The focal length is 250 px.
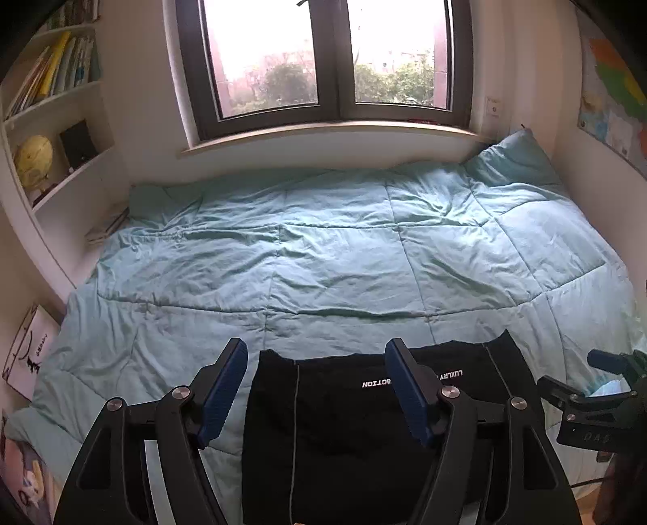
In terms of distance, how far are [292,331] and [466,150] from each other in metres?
0.99

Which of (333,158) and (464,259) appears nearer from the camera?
(464,259)

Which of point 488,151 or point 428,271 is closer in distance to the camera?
point 428,271

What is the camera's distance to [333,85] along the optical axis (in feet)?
2.63

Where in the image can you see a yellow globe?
(34, 160)

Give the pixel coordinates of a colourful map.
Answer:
(611, 101)

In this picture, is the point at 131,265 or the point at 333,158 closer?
the point at 131,265

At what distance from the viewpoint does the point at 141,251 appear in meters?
0.74

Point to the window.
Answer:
(332,61)

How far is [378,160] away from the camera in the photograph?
35.87 inches

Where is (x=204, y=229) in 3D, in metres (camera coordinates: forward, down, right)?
(0.782, -0.150, -0.391)

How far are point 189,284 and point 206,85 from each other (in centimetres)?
84.4

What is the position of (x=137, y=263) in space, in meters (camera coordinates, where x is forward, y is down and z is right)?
(0.698, -0.033, -0.625)

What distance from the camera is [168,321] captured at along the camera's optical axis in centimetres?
55.2

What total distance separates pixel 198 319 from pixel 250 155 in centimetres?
66.6

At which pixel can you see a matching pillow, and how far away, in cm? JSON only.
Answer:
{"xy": [514, 162], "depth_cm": 65.6}

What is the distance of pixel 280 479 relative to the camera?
264mm

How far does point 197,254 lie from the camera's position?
2.324ft

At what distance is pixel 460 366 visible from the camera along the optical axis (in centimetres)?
36.6

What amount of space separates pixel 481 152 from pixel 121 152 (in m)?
1.61

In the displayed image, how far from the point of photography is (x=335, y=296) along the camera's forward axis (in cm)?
59.4
